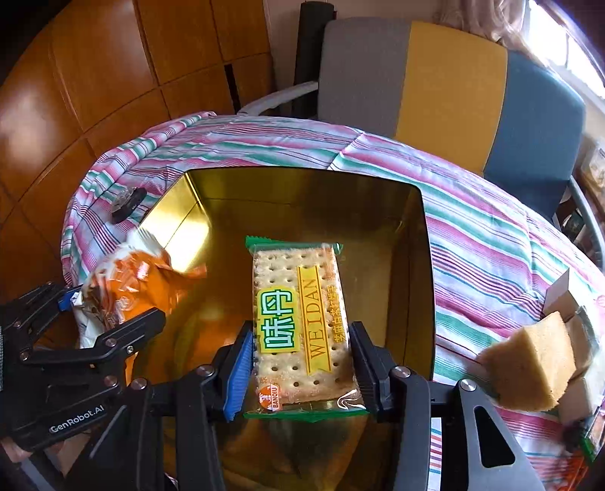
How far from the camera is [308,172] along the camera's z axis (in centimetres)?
21.7

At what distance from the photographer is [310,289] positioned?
115mm

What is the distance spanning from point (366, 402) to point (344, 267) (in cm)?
14.4

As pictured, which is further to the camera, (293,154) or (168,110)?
(168,110)

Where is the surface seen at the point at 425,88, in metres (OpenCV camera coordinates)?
(0.430, -0.619, 0.549)

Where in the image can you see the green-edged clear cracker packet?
(299, 325)

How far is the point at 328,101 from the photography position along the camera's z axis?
2.652ft

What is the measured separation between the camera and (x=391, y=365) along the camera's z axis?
7.9 cm

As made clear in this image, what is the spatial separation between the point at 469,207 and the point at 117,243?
1.656 feet

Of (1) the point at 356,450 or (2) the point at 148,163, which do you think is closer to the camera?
(1) the point at 356,450

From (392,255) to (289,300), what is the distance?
13.7cm

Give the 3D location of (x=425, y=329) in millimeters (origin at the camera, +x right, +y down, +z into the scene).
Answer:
(77, 40, 127)

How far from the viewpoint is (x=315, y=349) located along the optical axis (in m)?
0.099

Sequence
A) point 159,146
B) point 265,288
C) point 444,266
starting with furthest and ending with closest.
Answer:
1. point 159,146
2. point 444,266
3. point 265,288

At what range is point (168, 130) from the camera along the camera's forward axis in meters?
0.485

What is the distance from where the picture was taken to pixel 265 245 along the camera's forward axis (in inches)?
5.22

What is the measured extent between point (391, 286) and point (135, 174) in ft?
1.831

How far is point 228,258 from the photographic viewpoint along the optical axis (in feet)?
0.743
